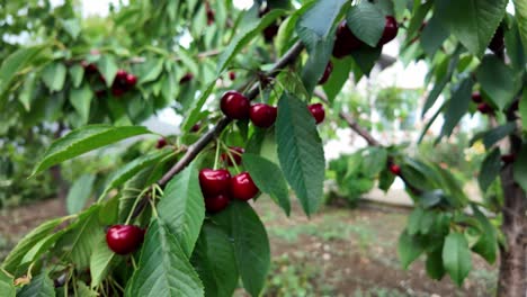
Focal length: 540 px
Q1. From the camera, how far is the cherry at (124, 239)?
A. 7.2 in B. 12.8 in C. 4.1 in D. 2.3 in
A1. B.

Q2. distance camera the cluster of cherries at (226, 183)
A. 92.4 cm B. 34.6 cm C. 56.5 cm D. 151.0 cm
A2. B.

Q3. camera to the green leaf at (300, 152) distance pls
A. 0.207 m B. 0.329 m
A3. B.

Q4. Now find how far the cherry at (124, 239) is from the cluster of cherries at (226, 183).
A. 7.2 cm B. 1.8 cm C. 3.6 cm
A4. A.

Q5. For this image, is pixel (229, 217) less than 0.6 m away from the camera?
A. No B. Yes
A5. B.

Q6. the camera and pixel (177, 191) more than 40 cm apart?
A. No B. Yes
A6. A.

